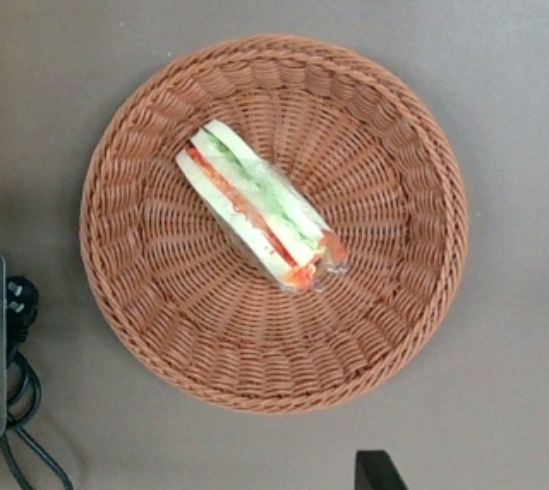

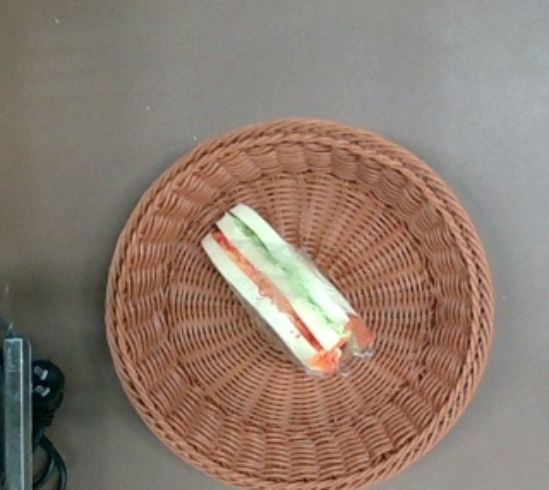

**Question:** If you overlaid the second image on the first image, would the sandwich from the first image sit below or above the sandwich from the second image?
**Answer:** above

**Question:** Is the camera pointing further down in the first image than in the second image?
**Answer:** yes

